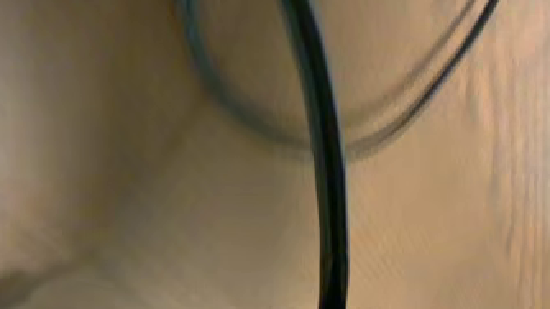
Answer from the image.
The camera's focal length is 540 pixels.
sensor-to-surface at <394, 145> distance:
0.262 m
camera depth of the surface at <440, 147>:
0.287 m
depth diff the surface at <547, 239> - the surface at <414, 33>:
0.223 m
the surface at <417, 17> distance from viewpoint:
0.229 m
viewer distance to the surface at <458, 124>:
0.287 m
